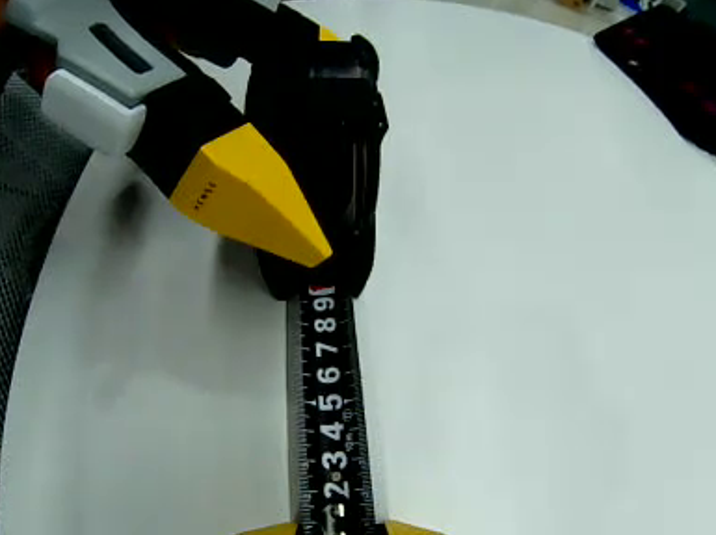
How far is the numbered blade located at (330,413) from where the picture was taken, in inches? No need to be exact. Reply in plain English. Answer: Seen from the camera, the numbered blade located at (330,413) lies at a depth of 5 inches.
How much farther off is the point at (469,23) than the case located at (333,134), in inches? No need to be exact. Reply in plain English. Answer: The point at (469,23) sits deeper in the scene than the case located at (333,134), by 9 inches.
Compare the depth of the point at (95,340) and the point at (460,155); which is closer to the camera? Reply in plain English. Answer: When the point at (95,340) and the point at (460,155) are compared by distance to the camera, the closer is the point at (95,340).
Measure the point at (95,340) to the case located at (333,134), straight line. Answer in inches. No need to be exact. Reply in plain English. Answer: The case located at (333,134) lies at a distance from the point at (95,340) of about 5 inches.
How far from the camera would you say the point at (227,175) is, in inches? No need to be exact. Reply in plain English. Answer: The image puts the point at (227,175) at a depth of 4 inches.
